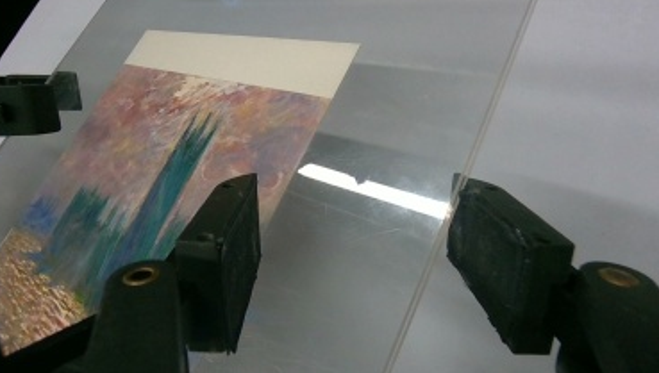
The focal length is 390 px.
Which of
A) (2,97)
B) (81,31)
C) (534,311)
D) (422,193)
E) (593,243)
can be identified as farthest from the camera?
(81,31)

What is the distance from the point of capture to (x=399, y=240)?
0.14m

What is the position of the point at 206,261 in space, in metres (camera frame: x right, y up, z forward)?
(-0.021, -0.013, 0.066)

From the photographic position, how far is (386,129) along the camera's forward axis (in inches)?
6.08

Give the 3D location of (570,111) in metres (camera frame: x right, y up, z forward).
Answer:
(0.079, 0.024, 0.127)

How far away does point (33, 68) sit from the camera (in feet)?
1.10

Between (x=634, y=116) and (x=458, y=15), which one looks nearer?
(x=634, y=116)

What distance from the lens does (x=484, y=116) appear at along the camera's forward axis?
0.14m

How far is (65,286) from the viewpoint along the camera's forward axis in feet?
0.45

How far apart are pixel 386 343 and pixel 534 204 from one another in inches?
2.56

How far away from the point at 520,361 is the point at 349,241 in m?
0.06

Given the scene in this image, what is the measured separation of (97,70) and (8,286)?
0.19 meters

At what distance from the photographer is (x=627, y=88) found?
0.399 feet

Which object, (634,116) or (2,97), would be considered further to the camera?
(2,97)

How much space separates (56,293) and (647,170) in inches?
7.77

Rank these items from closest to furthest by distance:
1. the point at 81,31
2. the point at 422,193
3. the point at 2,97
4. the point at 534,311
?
1. the point at 534,311
2. the point at 422,193
3. the point at 2,97
4. the point at 81,31

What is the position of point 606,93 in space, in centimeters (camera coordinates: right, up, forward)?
(8.8, 3.0, 12.4)

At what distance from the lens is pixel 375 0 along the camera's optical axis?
18.2cm

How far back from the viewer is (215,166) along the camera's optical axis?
128 mm

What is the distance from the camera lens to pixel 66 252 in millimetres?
147

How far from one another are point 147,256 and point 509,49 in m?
0.14

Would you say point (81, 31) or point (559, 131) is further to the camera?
point (81, 31)

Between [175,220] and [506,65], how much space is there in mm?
126
